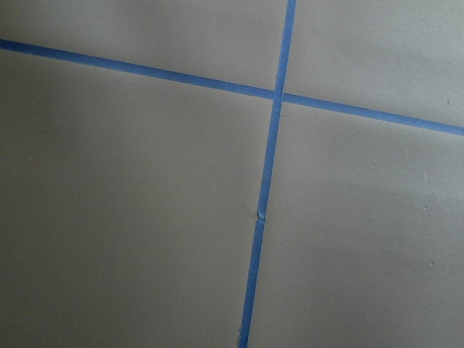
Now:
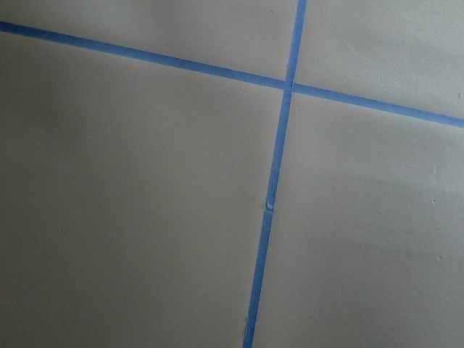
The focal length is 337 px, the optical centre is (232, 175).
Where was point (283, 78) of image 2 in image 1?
[273, 88]
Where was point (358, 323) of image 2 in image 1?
[351, 331]
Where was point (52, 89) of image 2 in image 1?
[42, 104]
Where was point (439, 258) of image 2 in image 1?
[431, 264]
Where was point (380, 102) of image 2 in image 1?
[369, 110]
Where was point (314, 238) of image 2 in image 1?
[306, 246]
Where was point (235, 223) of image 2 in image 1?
[227, 233]
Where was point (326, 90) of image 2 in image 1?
[315, 99]
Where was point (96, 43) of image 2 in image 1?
[86, 57]
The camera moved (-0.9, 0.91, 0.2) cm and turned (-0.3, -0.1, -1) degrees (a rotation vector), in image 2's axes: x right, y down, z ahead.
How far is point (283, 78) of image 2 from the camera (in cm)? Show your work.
In image 1: (273, 88)
Lens distortion: small
Without the rotation = (273, 88) rotated by (0.3, 0.1, 1) degrees = (275, 87)
Shift in y = 87 - 78 = 9 px, too small to triangulate
Depth ≈ 36.6 cm
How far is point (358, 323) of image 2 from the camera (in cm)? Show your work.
In image 1: (351, 331)
Lens distortion: small
Without the rotation = (351, 331) rotated by (0.3, 0.1, 1) degrees = (349, 331)
Shift in x = 349 - 358 = -9 px, too small to triangulate
Depth ≈ 36.7 cm
